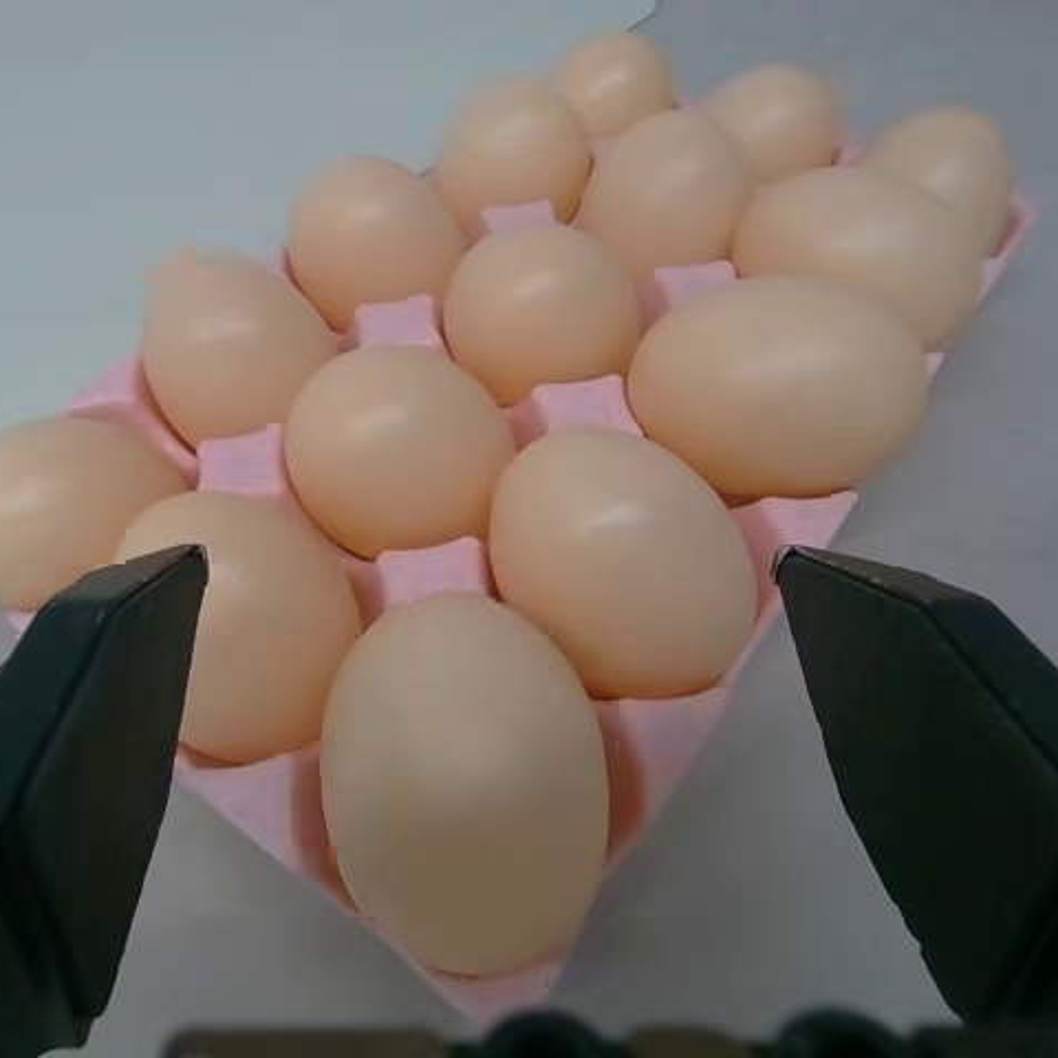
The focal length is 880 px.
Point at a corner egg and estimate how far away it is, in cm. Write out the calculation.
Pixel: (783, 386)
Endpoints: (629, 387), (926, 387)
Size in the image = 926 - 629 = 297 px
Actual size ≈ 4.9 cm
Depth = focal length × actual size / size in the image = 880 × 4.9 / 297 = 14.5 cm
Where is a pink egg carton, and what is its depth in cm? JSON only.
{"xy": [267, 799], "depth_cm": 12.4}
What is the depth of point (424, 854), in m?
0.106
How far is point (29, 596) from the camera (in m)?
0.147
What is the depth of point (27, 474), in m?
0.146
